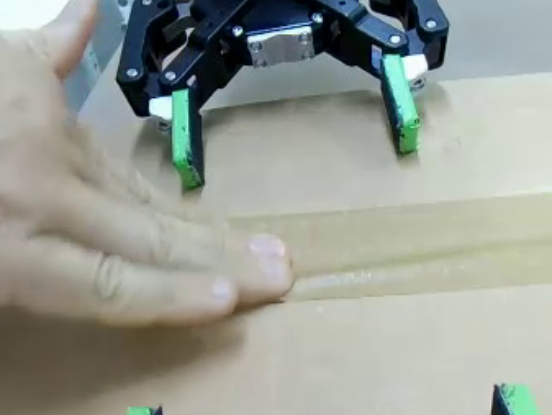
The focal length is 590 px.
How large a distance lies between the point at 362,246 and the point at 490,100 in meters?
0.11

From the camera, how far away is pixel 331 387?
0.544ft

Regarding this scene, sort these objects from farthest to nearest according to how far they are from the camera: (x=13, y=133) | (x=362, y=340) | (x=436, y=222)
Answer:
1. (x=436, y=222)
2. (x=362, y=340)
3. (x=13, y=133)

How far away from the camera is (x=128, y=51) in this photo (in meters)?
0.27

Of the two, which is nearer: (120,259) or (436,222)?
(120,259)

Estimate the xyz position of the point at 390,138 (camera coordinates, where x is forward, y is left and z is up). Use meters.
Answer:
(0.259, -0.051, 0.031)

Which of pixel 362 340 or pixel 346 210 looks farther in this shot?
pixel 346 210

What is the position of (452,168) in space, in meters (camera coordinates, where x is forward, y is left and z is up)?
(0.236, -0.072, 0.016)

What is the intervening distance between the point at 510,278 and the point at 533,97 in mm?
121

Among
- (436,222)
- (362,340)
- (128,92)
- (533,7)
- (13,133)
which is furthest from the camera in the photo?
(533,7)

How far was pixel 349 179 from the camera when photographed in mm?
242

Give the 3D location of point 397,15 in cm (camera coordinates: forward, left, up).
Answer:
(28.7, -6.1, 9.7)

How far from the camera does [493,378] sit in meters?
0.16

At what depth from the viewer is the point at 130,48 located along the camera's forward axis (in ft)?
0.87

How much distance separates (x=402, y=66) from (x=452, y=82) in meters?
0.06

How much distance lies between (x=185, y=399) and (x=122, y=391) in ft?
0.07

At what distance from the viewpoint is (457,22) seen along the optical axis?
58.0 cm

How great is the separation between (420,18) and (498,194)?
88 mm

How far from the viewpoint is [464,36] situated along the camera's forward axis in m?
0.55

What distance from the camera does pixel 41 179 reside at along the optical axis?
150 millimetres

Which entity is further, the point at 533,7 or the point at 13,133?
the point at 533,7

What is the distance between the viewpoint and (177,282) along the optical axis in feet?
0.56

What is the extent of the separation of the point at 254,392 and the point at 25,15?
90.6cm
